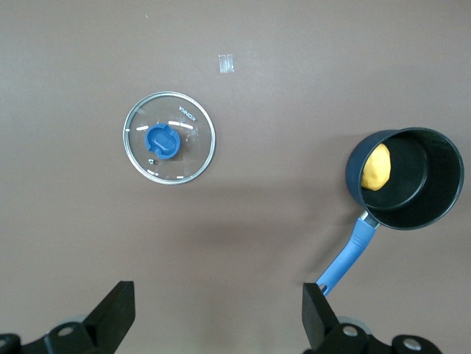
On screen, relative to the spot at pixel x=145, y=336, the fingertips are higher.
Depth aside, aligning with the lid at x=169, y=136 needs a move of 0.106 m left and 0.108 m up.
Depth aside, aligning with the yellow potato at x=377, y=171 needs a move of 0.256 m right and 0.048 m up.
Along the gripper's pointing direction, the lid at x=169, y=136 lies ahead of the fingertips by 0.330 m.
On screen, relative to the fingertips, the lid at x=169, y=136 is higher.
